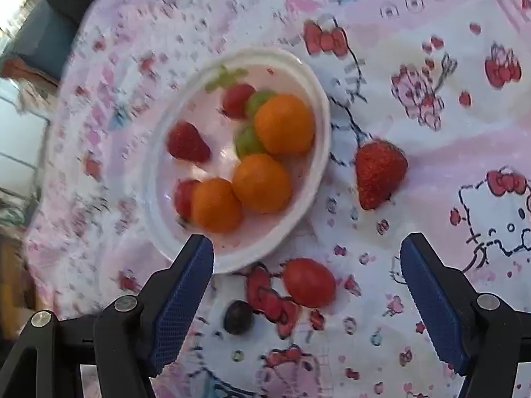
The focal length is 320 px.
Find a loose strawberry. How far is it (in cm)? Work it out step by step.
Position in the image: (378, 174)
Edges: (378, 139), (385, 202)
Apparent size = √((385 - 378)² + (202 - 139)²) = 63 px
True size ≈ 3.7 cm
Distance = focal length · true size / apparent size = 320 · 3.7 / 63 = 18.8 cm
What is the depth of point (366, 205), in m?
0.185
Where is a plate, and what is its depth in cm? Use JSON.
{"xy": [320, 143], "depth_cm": 21.6}
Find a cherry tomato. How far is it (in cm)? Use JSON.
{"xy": [309, 282], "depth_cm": 18.1}
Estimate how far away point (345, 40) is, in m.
0.239
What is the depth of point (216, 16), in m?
0.352
